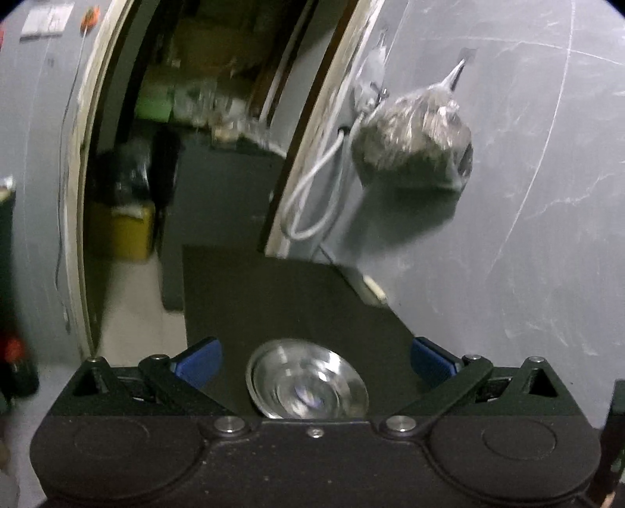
Distance, pixel (129, 140) to the steel dish near (307, 387)? Give it in mm. Answer in a sentence.

A string stretched from pixel (129, 140) to the steel dish near (307, 387) would measure 1996 mm.

Nearer to camera: the steel dish near (307, 387), or pixel (245, 116)? Answer in a sentence.

Between the steel dish near (307, 387) and pixel (245, 116), the one that comes first in depth is the steel dish near (307, 387).

pixel (414, 88) vs pixel (453, 190), which is further away
Answer in a sentence.

Of the pair pixel (414, 88) and pixel (453, 190), the one farther out is pixel (414, 88).

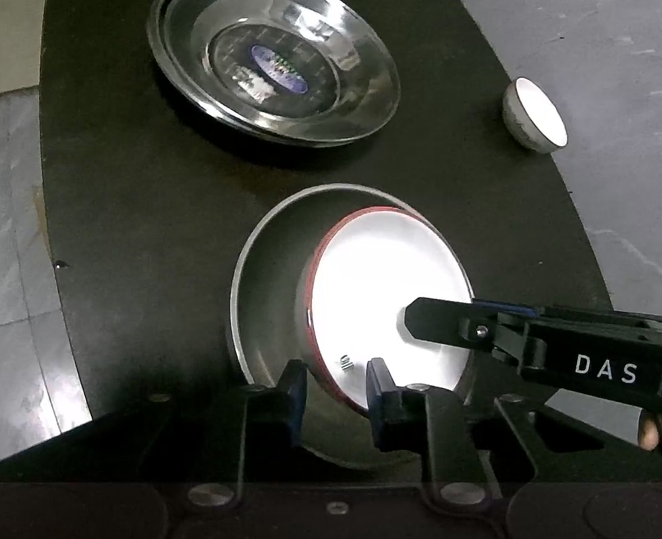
Distance, pixel (601, 236) to the red-rimmed plate near (385, 296)? Give it in mm. Answer in a sentence.

A string stretched from pixel (601, 236) to the red-rimmed plate near (385, 296) would measure 372 mm.

Nearer to camera: pixel (457, 139), or pixel (451, 319)? Answer in a sentence.

Between pixel (457, 139) and pixel (451, 319), the one that comes first in depth is pixel (451, 319).

the red-rimmed plate near (385, 296) vs pixel (555, 206), which is further away
Answer in a sentence.

Of the pair the red-rimmed plate near (385, 296) and pixel (555, 206), the one farther out is pixel (555, 206).

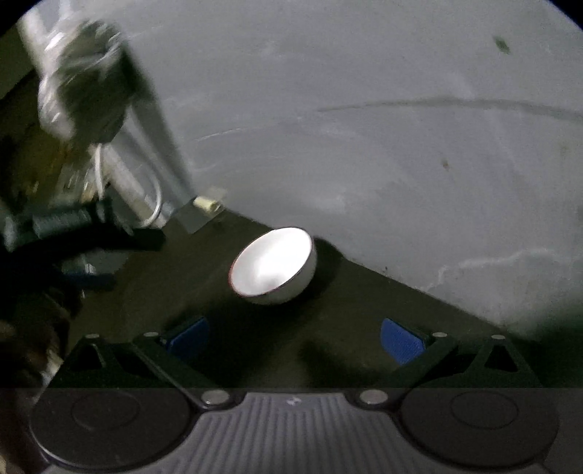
Distance, the black table near (345, 329) to the small white bowl near (273, 267)? Give it in mm. Answer in a sentence.

A string stretched from the black table near (345, 329) to the small white bowl near (273, 267) would measure 95 mm.

Nearer to camera: pixel (140, 182), or the black table near (345, 329)? Answer in a sentence.

Between pixel (140, 182) and the black table near (345, 329), the one that comes first in depth is the black table near (345, 329).

pixel (486, 349) vs the small white bowl near (273, 267), which is further away
Answer in a sentence.

Of the pair pixel (486, 349) and the small white bowl near (273, 267), the one farther out is the small white bowl near (273, 267).

